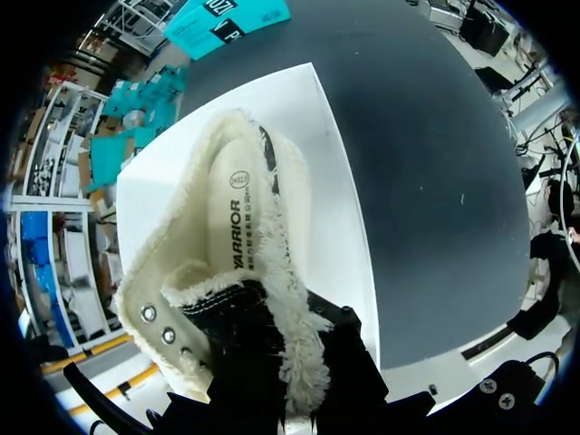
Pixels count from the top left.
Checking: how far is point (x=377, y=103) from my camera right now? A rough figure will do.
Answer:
About 233 mm.
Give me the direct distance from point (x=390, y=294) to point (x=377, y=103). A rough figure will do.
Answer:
About 283 mm.
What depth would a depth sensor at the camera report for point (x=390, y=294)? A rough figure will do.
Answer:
About 231 mm.
